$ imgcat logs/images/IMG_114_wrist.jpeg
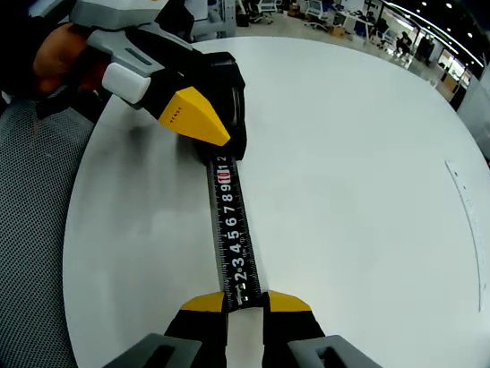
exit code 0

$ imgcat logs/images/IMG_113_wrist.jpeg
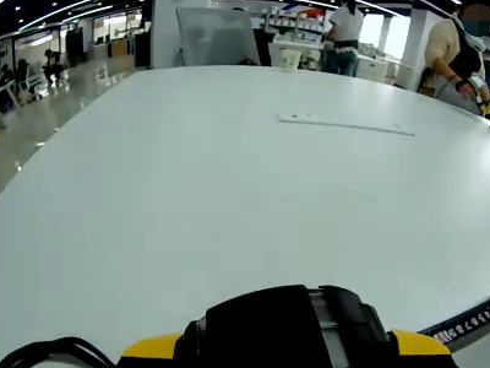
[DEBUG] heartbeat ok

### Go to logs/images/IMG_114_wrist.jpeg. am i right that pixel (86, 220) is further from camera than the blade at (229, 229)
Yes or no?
Yes

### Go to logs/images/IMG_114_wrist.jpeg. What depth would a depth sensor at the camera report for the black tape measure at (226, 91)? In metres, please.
0.142

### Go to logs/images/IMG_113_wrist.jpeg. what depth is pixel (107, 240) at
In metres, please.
0.211

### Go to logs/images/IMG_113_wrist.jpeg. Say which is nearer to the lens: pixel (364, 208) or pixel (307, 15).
pixel (364, 208)

